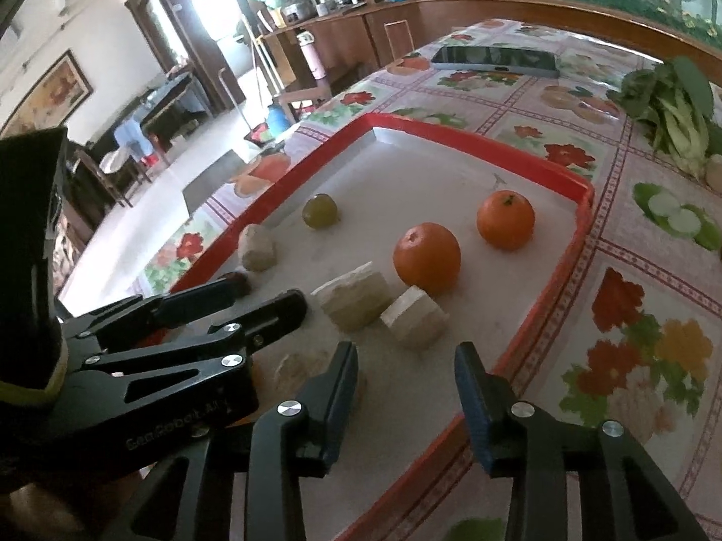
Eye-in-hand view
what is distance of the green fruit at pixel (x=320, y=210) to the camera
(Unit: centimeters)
20.8
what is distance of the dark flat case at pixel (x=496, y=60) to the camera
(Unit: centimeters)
31.1
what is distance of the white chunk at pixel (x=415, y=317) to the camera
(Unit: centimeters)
14.1
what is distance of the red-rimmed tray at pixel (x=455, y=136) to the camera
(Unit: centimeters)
20.7
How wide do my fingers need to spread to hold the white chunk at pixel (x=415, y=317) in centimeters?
2.8
